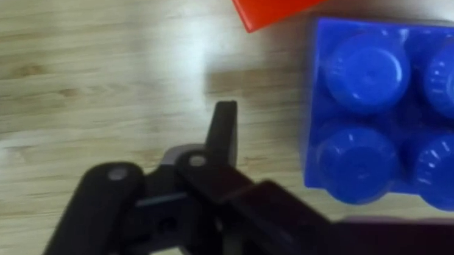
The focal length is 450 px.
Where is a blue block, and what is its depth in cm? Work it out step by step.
Position in the image: (409, 80)
Edge pixels: (399, 191), (411, 24)
Span in the image = sqrt((411 - 399)^2 + (191 - 24)^2) = 167 px
Physical span: about 5.8 cm
Depth = focal length * physical span / span in the image = 450 * 5.8 / 167 = 15.6 cm
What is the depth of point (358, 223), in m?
0.095
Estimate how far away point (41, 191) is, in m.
0.210
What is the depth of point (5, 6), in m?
0.194
